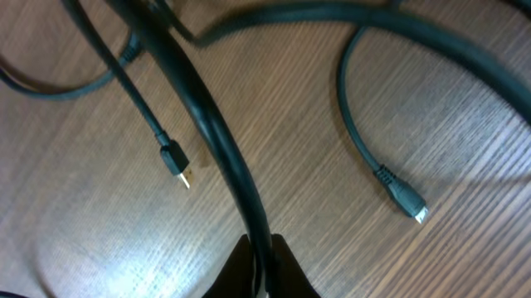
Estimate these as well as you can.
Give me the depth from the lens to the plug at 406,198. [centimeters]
17.8
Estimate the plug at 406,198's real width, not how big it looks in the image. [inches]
0.6
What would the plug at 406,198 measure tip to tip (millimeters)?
45
